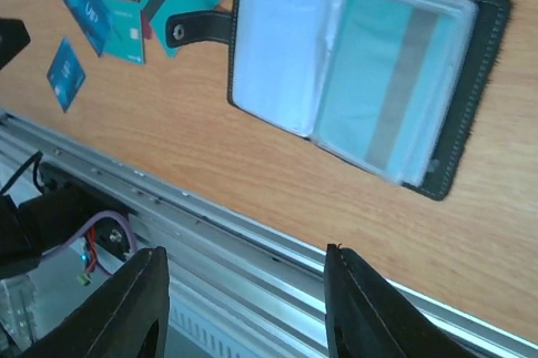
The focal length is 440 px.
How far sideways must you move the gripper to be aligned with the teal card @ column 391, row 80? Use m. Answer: Measured sideways from the fingers, the position of the teal card @ column 391, row 80 is 0.072 m to the right.
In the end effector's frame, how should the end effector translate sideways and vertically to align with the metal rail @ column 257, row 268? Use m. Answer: Aligning the claw with the metal rail @ column 257, row 268 in the gripper's own frame takes 0.009 m to the right and 0.186 m down.
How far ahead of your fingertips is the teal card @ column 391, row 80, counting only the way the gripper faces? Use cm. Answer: Ignoring sideways offset, the teal card @ column 391, row 80 is ahead of the fingertips along the gripper's axis by 13.2 cm.
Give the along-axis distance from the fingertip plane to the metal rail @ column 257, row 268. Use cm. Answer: Along where the gripper points, the separation between its tips and the metal rail @ column 257, row 268 is 18.5 cm.
